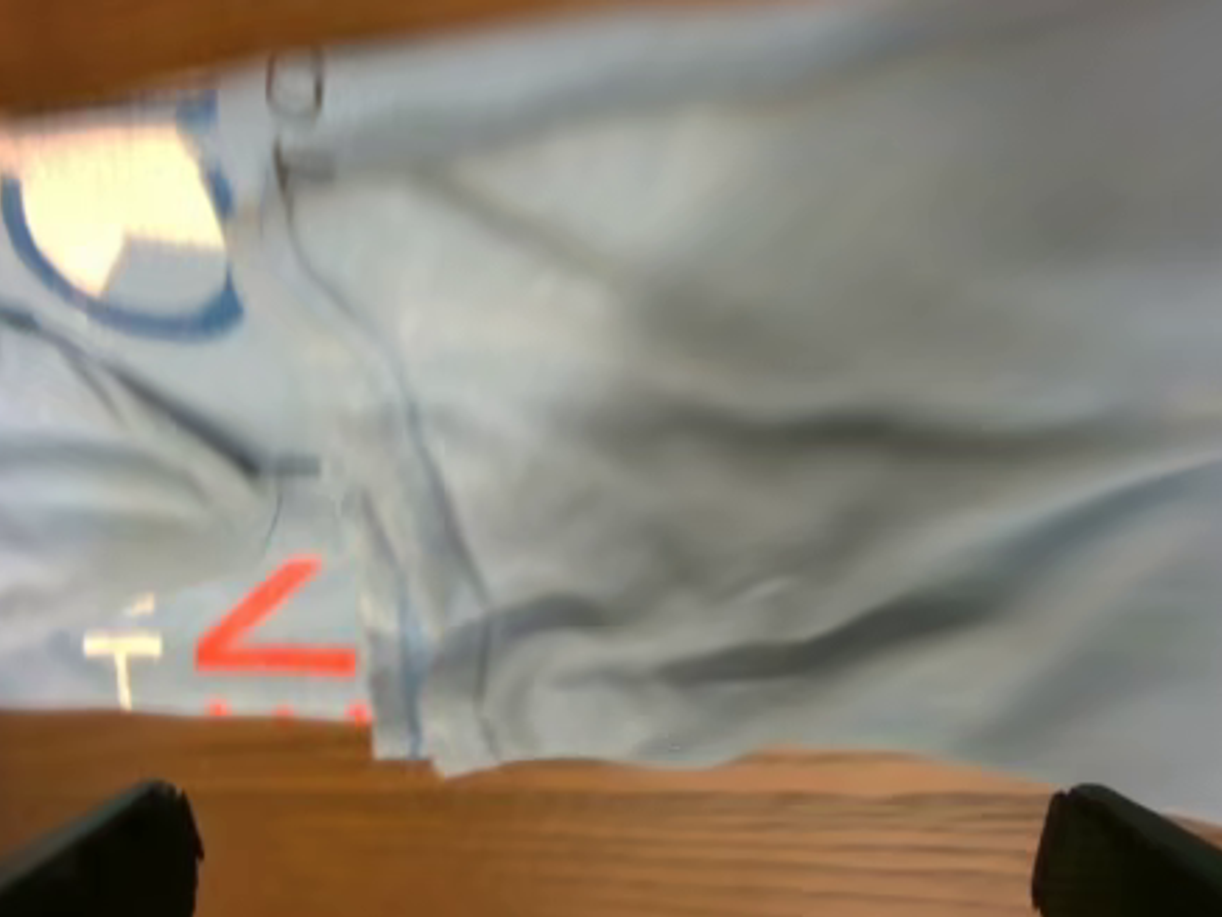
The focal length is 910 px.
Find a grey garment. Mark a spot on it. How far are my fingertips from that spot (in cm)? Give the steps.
Where the fingertips would meet: at (613, 832), depth: about 9.5 cm
Grey garment: at (857, 451), depth: about 19.6 cm
Forward = object depth - fingertip depth = 19.6 - 9.5 = 10.1 cm
Right of the fingertips: about 5.2 cm
Down from the fingertips: about -4.5 cm
Total distance = sqrt(forward^2 + right^2 + down^2) = sqrt(10.1^2 + 5.2^2 + (-4.5)^2) = 12.2 cm
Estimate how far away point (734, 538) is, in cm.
21.2
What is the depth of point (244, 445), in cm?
23.5
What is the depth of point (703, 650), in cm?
22.3
